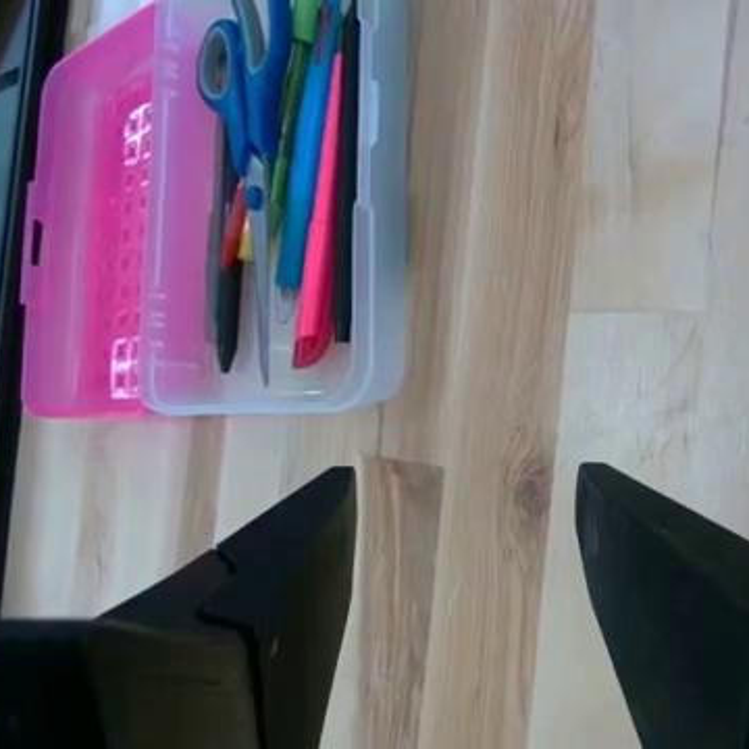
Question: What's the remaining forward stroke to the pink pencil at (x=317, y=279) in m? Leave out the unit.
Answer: 0.181

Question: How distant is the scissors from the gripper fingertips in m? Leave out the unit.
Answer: 0.261

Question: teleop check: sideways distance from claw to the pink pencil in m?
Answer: left by 0.048

